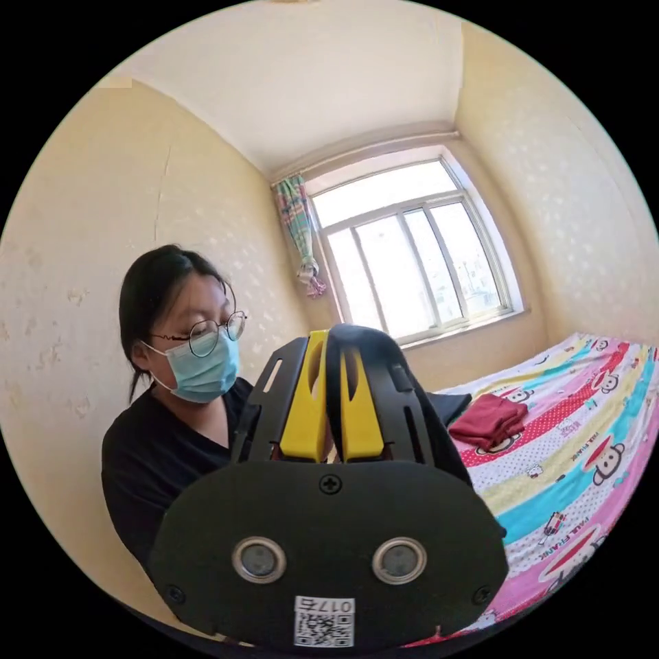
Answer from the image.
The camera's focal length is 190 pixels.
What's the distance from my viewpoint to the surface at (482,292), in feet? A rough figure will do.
5 feet.
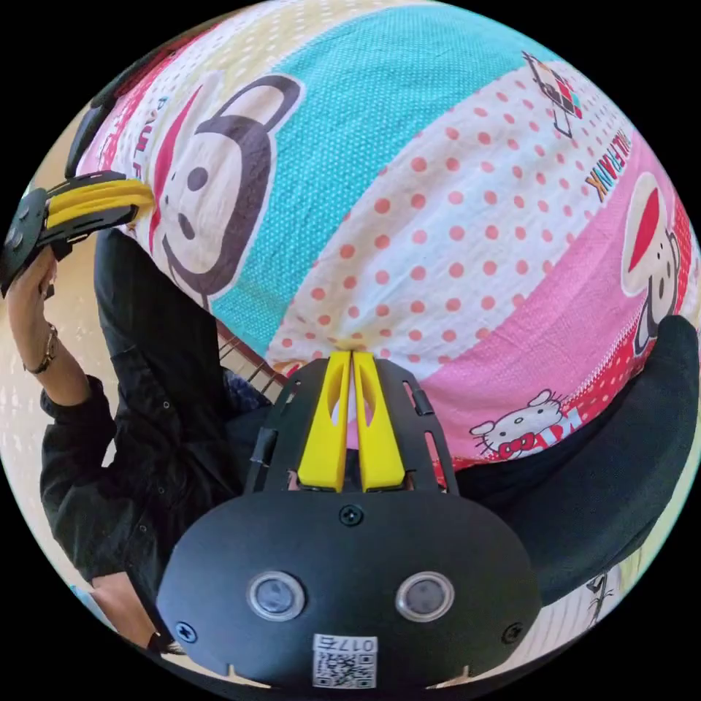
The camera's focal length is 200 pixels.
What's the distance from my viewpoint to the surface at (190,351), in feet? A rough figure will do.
1 foot.
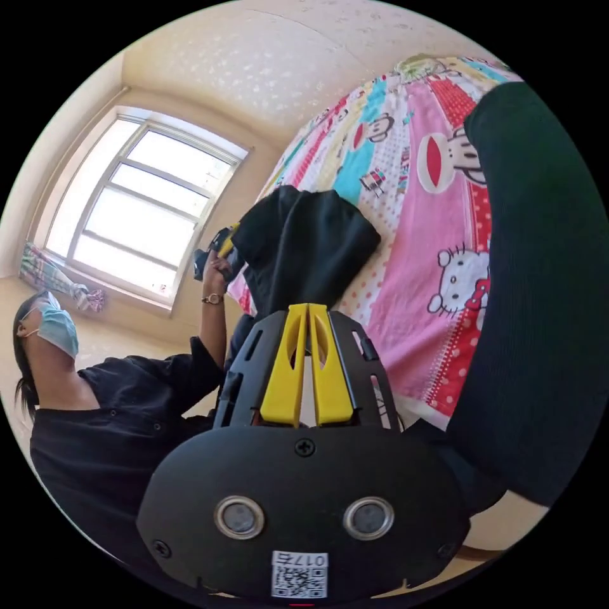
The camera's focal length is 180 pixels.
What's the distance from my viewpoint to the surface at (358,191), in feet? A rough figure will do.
1 foot.
